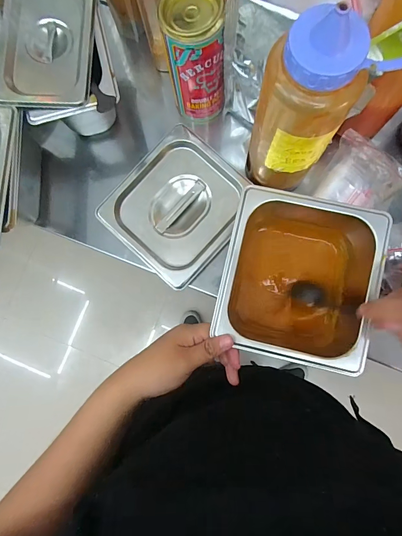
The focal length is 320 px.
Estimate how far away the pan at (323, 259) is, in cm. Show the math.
Edges: (319, 200), (284, 360)
Physical size ≈ 19.4 cm
Apparent size = √((319 − 284)² + (360 − 200)²) = 164 px
Distance = focal length × physical size / apparent size = 320 × 19.4 / 164 = 37.9 cm
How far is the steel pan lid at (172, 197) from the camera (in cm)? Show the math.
Edges: (223, 160), (135, 254)
Physical size ≈ 17.4 cm
Apparent size = √((223 − 135)² + (254 − 160)²) = 129 px
Distance = focal length × physical size / apparent size = 320 × 17.4 / 129 = 43.2 cm
